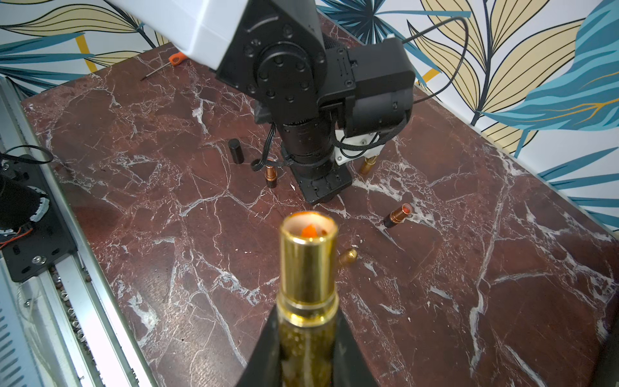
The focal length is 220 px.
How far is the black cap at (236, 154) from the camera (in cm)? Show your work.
Physical span ~ 4.6 cm
Endpoints: (232, 138), (239, 164)
Span in the image = sqrt((239 - 232)**2 + (164 - 138)**2) = 27 px
Depth = focal length * physical span / span in the image = 220 * 4.6 / 27 = 37.5 cm
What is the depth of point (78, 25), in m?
0.459
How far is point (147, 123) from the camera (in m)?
0.427
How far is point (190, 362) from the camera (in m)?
0.281
